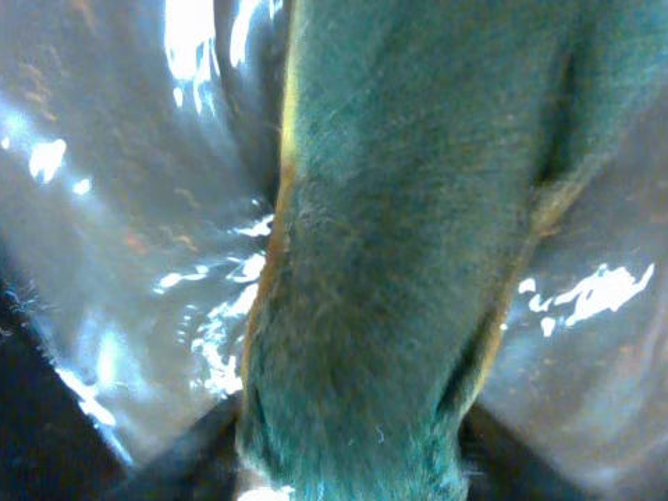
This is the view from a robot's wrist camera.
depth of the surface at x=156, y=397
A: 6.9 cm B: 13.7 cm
B
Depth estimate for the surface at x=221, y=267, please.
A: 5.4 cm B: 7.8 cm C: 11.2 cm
C
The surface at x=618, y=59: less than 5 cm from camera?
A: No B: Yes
A
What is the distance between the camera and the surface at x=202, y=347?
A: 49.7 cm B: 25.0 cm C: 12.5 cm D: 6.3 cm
C
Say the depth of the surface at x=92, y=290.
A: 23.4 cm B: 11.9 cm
B
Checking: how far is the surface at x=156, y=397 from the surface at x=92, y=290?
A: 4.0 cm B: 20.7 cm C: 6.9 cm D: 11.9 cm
A
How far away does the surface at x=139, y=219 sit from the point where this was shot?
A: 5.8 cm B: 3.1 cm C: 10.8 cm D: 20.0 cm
C
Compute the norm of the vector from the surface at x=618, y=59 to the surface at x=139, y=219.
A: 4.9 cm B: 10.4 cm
B
